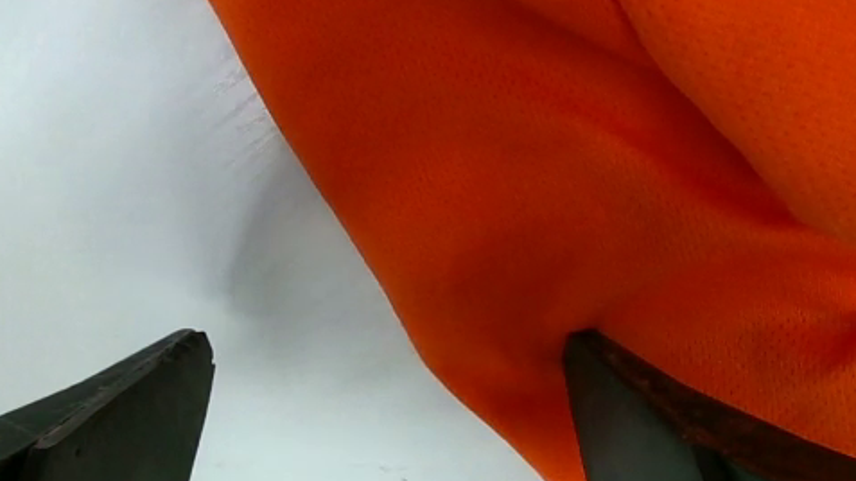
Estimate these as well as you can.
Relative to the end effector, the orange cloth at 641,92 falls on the right.
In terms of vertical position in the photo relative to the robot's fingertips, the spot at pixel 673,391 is further down.
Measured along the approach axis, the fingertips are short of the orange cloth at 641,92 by 0.014 m.
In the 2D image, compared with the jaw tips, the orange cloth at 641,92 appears higher.
